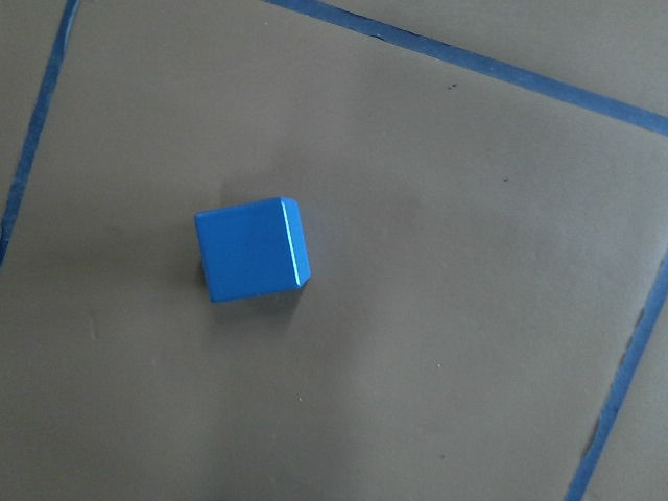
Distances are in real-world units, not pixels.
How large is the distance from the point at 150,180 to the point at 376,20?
17.2cm

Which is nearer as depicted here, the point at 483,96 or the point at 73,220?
the point at 483,96

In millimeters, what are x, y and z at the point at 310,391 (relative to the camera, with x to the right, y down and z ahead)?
(-16, 92, 310)

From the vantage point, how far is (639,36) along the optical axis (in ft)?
0.923

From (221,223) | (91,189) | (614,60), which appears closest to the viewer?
(221,223)

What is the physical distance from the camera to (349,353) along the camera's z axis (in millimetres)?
306

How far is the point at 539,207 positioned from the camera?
29.2 centimetres

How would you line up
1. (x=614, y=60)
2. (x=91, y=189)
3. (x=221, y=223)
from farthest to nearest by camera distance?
(x=91, y=189) → (x=614, y=60) → (x=221, y=223)

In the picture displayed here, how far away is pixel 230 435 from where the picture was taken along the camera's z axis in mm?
316

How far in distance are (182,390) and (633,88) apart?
0.335 m

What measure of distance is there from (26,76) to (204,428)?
256 millimetres

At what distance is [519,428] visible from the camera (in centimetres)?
30.1

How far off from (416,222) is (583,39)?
14.5 centimetres

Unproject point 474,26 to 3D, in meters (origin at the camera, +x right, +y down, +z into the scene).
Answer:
(0.083, -0.133, 0.288)

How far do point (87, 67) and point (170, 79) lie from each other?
0.056 m

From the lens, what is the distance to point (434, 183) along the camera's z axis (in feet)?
0.970

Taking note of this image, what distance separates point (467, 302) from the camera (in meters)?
0.299

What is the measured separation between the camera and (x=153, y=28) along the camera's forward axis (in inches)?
11.90

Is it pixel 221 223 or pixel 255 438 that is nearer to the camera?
pixel 221 223

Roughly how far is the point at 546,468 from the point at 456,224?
163 mm

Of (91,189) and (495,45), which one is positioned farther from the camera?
(91,189)

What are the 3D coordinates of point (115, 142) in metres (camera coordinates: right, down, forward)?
(-0.141, -0.068, 0.309)

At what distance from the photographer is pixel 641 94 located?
0.283 meters
